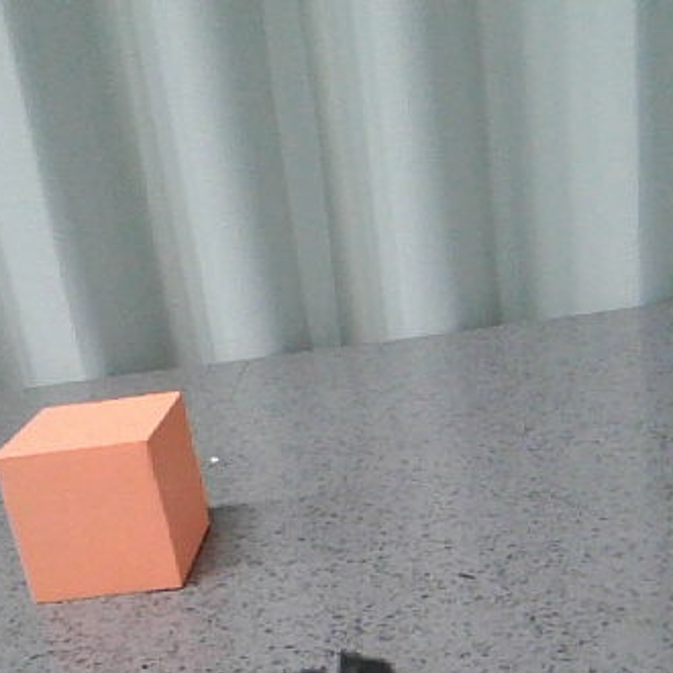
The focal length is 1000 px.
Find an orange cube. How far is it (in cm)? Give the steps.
Pixel: (100, 484)
Endpoints: (7, 511), (203, 486)
Size in pixels = √((203 - 7)² + (511 - 486)²) = 198 px
Physical size ≈ 8.2 cm
Distance from the camera = focal length · physical size / size in pixels = 1000 · 8.2 / 198 = 41.4 cm
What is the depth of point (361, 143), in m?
0.654
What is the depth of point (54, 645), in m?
0.363
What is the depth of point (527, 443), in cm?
48.0
